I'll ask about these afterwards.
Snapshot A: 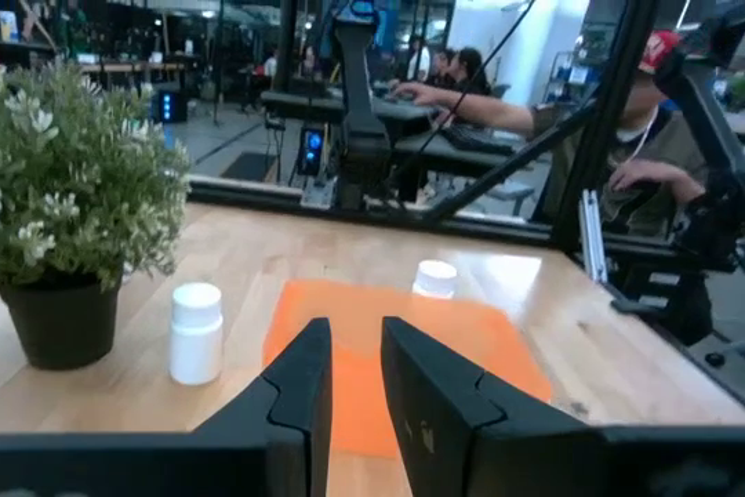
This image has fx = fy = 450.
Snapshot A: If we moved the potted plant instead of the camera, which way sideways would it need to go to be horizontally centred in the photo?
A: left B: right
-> B
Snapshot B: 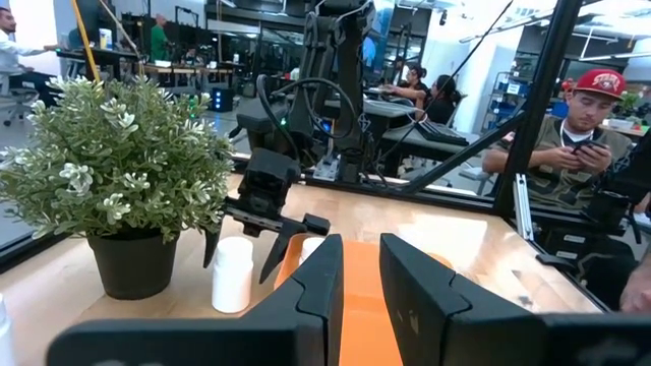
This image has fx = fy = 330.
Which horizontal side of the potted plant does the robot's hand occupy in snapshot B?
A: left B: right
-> B
